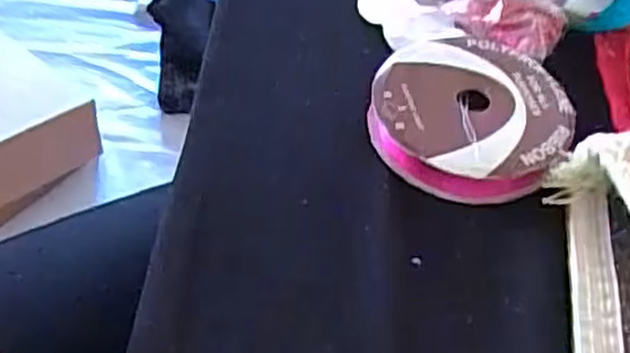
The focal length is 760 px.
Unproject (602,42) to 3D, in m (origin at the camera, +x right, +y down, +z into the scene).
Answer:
(0.158, -0.074, 0.418)

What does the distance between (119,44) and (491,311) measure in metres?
1.009

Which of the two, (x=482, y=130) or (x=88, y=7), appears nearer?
(x=482, y=130)

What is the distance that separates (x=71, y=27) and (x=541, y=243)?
1072 millimetres

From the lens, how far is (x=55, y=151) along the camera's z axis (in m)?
0.960

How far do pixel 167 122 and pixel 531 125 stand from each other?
819 millimetres

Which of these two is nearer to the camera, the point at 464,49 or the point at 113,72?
the point at 464,49

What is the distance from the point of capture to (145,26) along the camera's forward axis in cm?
122.8

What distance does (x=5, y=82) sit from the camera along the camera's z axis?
3.259 feet

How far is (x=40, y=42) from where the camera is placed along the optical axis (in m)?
1.211

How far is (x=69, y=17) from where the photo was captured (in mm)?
1266

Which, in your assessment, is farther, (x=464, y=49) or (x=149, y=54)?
(x=149, y=54)

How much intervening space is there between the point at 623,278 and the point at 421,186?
97mm

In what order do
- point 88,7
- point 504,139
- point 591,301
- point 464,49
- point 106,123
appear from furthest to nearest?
point 88,7
point 106,123
point 464,49
point 504,139
point 591,301

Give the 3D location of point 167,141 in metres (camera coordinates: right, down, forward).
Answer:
(-0.213, -0.051, 1.092)

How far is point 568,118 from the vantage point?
14.65 inches

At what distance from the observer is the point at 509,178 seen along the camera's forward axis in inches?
13.76

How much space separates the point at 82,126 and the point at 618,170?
2.608 ft

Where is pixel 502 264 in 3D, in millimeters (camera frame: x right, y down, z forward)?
(82, 38, 332)

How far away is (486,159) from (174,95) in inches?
33.85

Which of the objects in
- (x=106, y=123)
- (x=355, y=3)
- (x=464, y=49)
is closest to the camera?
(x=464, y=49)

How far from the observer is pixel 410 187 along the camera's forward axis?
0.369m

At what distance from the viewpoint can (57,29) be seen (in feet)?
4.056
